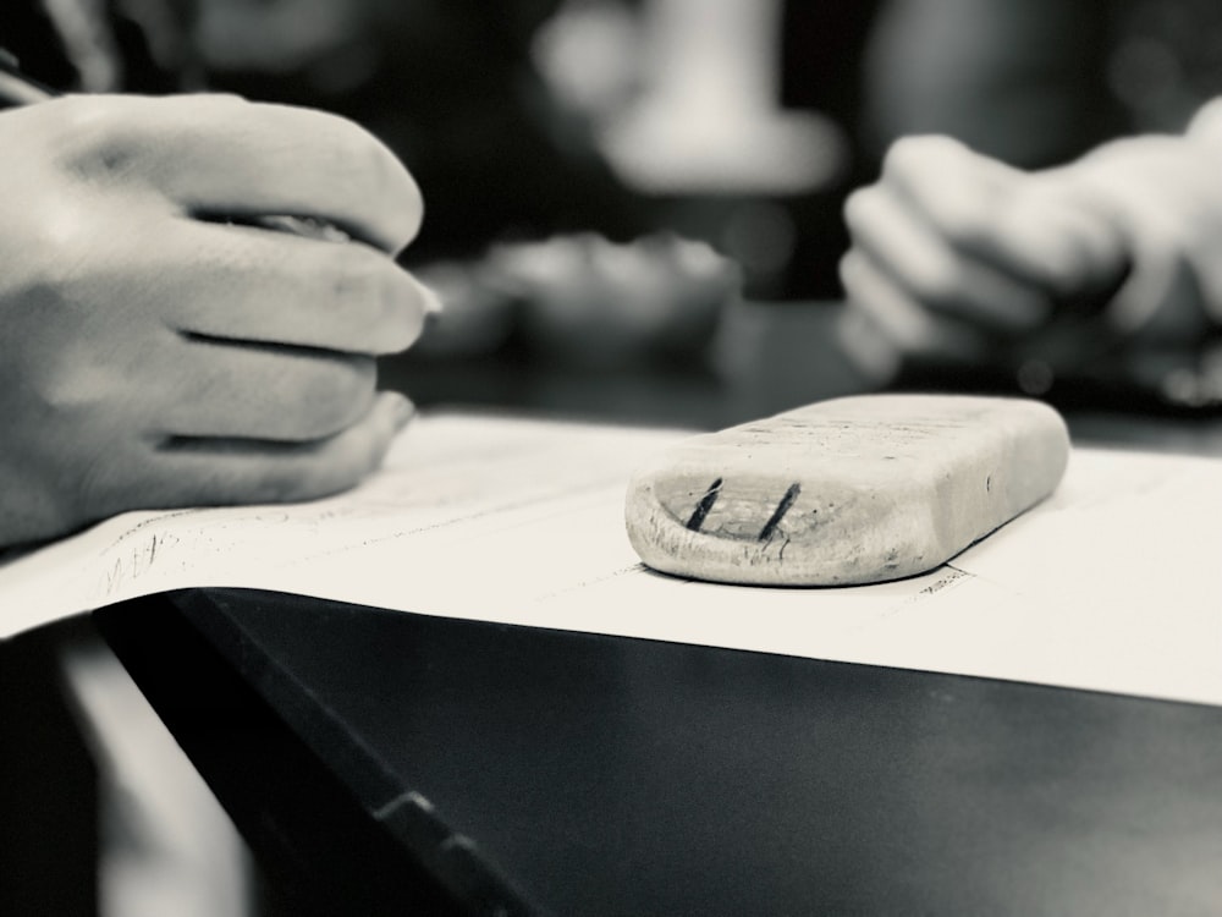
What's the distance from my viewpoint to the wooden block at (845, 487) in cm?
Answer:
24.8
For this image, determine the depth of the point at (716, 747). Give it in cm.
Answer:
21.7
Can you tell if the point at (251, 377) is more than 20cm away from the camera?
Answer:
yes
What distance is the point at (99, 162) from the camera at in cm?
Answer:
30.9
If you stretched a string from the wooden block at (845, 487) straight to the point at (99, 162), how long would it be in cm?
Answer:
15.8
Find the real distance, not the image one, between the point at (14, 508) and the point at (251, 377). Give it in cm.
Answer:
5.2
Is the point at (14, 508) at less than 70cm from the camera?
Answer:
yes
